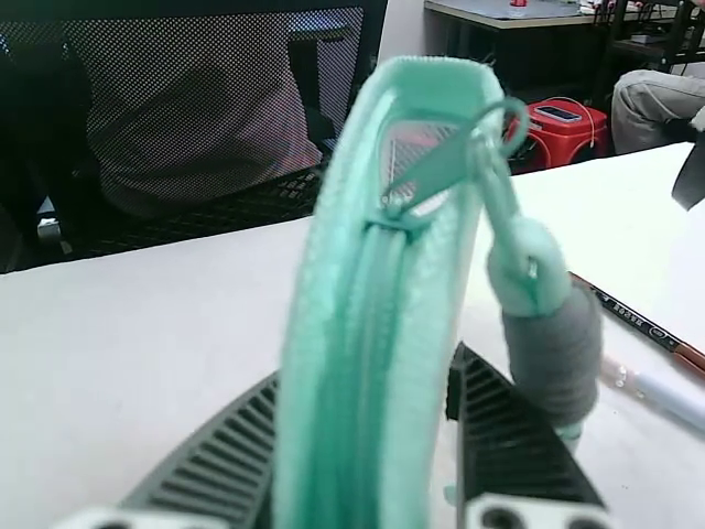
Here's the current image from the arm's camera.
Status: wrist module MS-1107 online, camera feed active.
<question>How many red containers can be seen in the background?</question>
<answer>one</answer>
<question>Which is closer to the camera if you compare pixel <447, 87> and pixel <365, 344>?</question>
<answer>Looks like pixel <365, 344>.</answer>
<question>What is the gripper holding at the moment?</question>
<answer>a mint-green zip pouch</answer>
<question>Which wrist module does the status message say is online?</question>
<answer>MS-1107</answer>
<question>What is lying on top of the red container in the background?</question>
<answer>a dark phone-like object</answer>
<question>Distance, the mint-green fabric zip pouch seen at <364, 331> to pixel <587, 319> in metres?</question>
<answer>Roughly 0.045 m.</answer>
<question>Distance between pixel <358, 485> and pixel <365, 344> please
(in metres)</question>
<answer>Close to 0.027 m.</answer>
